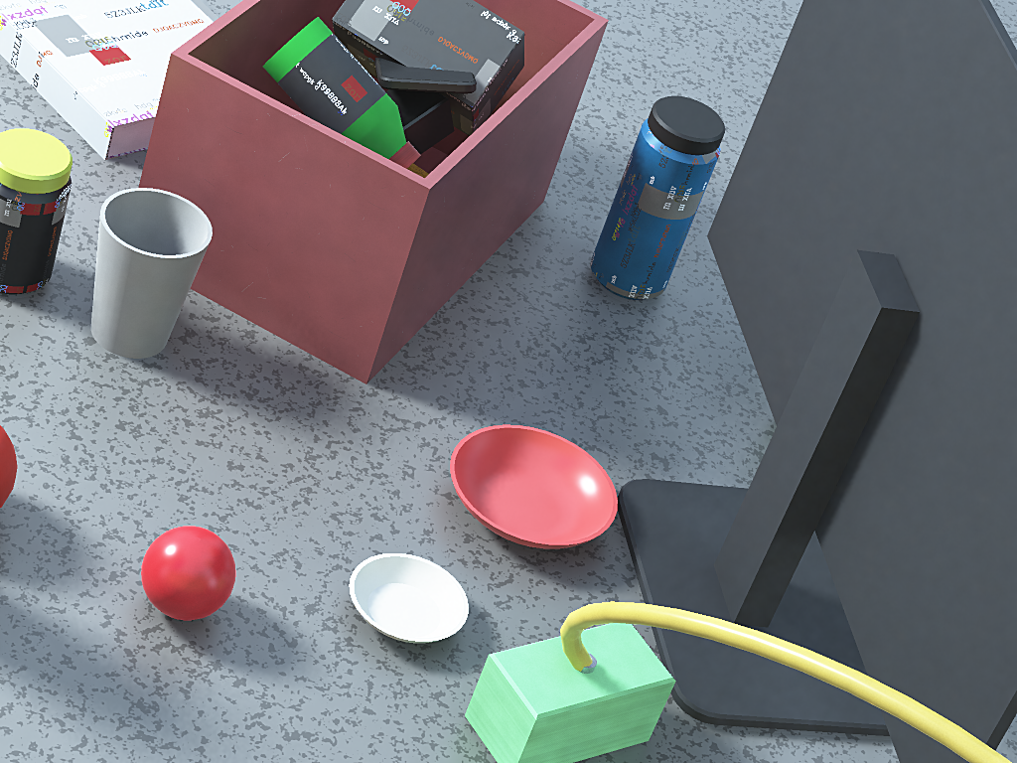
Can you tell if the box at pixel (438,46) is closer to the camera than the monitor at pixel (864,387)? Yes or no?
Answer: No
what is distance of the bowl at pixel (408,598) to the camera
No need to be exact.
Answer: 1.7 meters
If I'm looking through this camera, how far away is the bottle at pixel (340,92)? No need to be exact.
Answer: 1.8 meters
